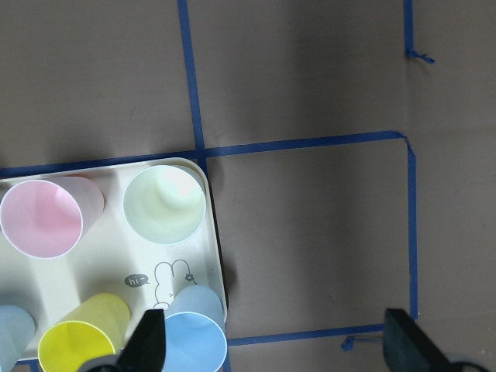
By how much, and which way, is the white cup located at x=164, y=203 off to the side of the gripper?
The horizontal offset in the image from the tool tip to the white cup located at x=164, y=203 is 11.3 cm left.
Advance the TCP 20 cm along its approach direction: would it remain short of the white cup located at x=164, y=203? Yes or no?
yes
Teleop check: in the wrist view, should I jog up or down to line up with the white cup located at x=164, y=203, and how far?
In gripper coordinates, the vertical delta from the gripper's pointing axis to the white cup located at x=164, y=203 is 1.0 cm up.
